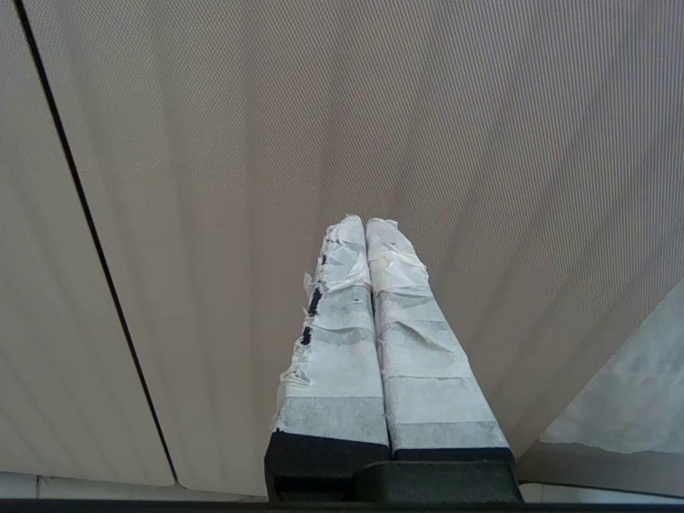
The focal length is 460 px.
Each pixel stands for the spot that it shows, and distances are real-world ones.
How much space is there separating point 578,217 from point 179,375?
340mm

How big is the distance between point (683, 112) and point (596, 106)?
0.140 ft

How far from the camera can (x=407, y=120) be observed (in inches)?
9.07

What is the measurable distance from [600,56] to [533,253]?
121 millimetres

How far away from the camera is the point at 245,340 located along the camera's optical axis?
1.193ft

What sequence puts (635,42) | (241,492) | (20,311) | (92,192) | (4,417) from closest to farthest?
(635,42) → (92,192) → (20,311) → (4,417) → (241,492)

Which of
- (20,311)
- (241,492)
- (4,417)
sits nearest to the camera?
(20,311)

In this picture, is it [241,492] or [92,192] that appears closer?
[92,192]

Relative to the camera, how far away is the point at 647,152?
240 mm

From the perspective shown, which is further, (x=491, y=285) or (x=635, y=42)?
(x=491, y=285)

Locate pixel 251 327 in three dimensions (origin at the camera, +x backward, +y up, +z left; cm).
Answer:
(-35.0, -5.4, 7.1)

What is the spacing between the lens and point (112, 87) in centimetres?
22.1

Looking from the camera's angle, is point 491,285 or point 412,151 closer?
point 412,151

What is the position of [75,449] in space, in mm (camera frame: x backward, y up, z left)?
(-531, -232, 322)

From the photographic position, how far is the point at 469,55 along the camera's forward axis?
0.208 meters

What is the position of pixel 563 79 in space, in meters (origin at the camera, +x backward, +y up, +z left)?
(-0.215, 0.082, -0.103)

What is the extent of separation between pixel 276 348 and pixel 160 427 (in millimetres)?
222

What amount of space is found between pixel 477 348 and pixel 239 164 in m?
0.231

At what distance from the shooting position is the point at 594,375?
384 mm

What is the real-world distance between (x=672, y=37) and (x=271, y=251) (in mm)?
230

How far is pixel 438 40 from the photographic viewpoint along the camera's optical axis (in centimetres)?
20.4

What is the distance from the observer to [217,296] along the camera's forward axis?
32.6cm

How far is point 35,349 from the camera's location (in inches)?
15.09
